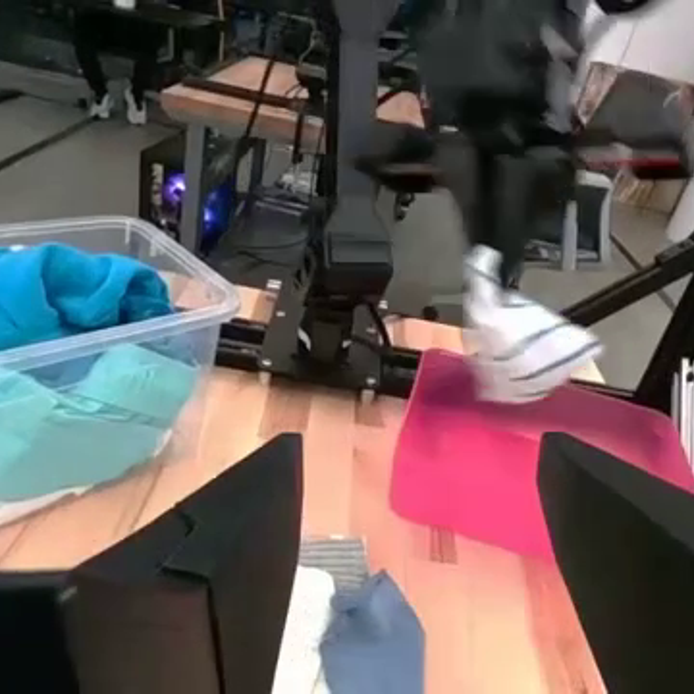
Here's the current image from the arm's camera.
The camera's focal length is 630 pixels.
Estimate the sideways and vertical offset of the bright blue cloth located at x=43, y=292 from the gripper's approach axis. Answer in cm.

23.8 cm to the left / 5.0 cm down

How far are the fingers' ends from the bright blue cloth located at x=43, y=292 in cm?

40.0 cm

